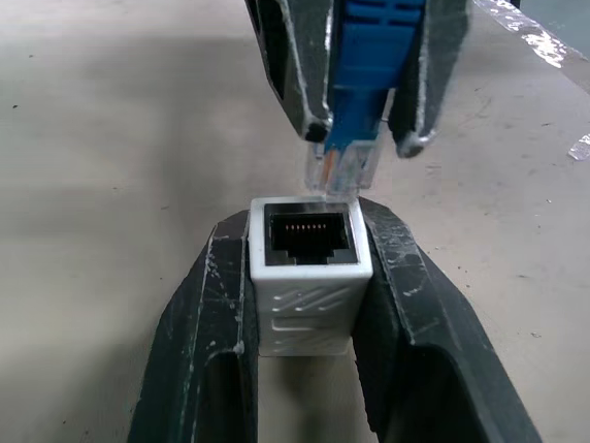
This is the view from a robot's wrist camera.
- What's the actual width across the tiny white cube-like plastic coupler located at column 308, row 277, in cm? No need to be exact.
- about 2 centimeters
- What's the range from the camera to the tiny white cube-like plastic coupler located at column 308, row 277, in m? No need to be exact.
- about 0.07 meters
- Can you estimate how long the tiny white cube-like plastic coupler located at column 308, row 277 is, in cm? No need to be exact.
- about 3 centimeters
